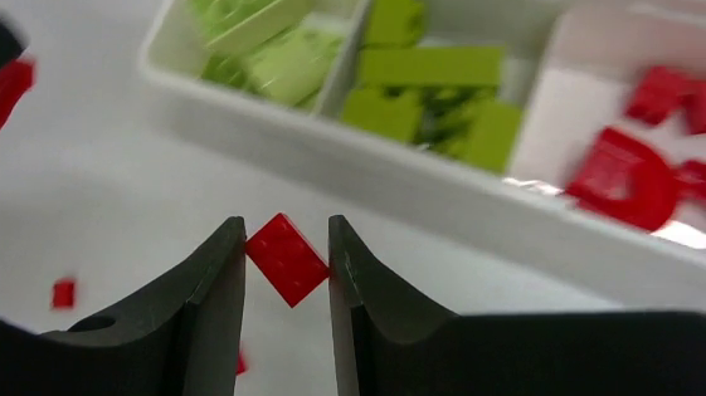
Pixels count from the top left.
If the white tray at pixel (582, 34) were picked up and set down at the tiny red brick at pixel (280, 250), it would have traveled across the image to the left.
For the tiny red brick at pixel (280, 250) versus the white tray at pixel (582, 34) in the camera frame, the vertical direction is down.
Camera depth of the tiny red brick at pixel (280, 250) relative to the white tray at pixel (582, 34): closer.
